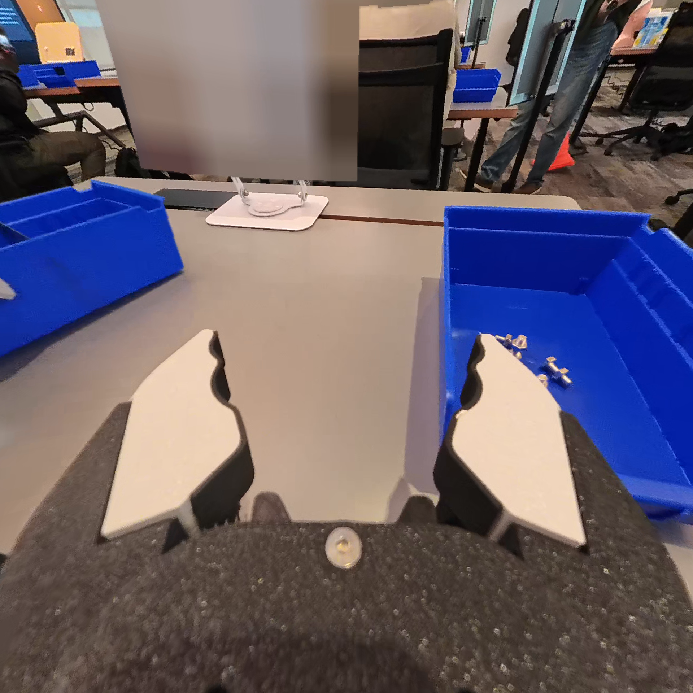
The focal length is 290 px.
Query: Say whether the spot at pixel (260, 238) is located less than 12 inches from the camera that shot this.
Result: Nope.
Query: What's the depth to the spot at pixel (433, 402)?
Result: Roughly 11.1 inches.
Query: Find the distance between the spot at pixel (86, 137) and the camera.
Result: Roughly 78.8 inches.
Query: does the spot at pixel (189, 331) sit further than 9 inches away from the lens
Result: Yep.
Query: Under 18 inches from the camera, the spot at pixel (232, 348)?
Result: Yep.
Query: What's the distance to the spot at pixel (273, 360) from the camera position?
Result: Roughly 13.0 inches.
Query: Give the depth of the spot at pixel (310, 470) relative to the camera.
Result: Roughly 9.6 inches.
